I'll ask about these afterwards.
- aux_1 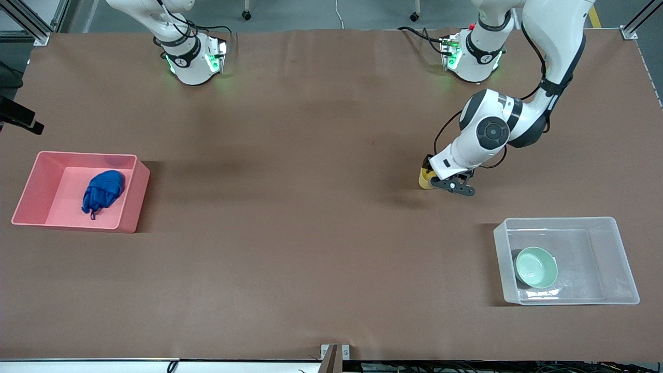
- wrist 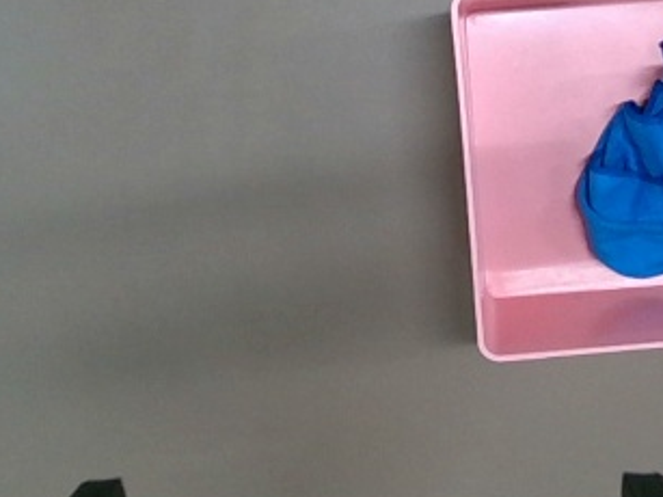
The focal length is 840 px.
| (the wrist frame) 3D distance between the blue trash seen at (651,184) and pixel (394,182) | 7 in |
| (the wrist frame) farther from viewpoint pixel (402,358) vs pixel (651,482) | pixel (402,358) |
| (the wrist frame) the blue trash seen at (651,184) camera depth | 23 in |
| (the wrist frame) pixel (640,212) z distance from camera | 23 in |
